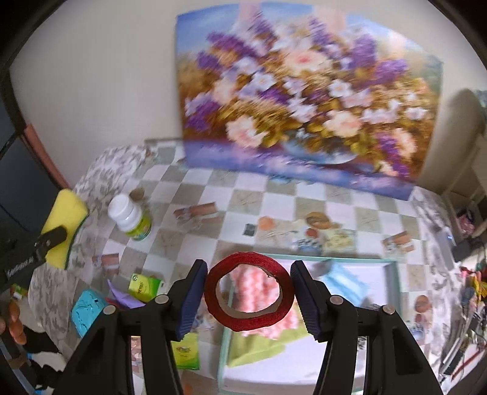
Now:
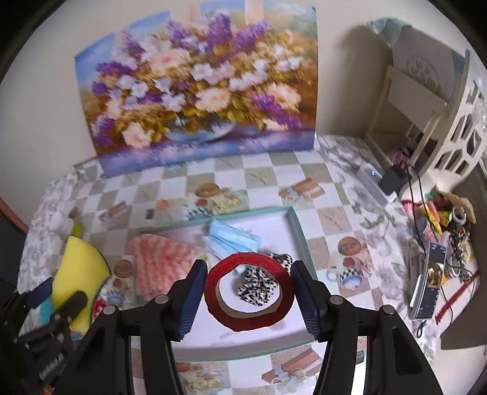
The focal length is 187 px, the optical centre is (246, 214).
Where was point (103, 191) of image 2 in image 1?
[182, 182]
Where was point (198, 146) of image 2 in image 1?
[313, 166]
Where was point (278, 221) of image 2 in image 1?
[379, 270]
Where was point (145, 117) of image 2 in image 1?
[262, 114]
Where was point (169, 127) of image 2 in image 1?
[287, 136]
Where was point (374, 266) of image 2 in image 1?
[432, 324]
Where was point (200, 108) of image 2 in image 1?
[328, 128]
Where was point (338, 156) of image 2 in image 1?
[425, 211]
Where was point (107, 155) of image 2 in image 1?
[198, 142]
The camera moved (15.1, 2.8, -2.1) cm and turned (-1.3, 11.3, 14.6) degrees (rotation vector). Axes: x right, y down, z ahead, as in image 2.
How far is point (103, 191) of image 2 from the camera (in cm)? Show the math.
Match in image 1: (182, 182)
Lens distortion: too large to triangulate
Depth ≈ 40.9 cm
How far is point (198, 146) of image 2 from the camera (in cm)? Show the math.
Match in image 1: (313, 166)
Lens distortion: too large to triangulate
Depth ≈ 41.9 cm
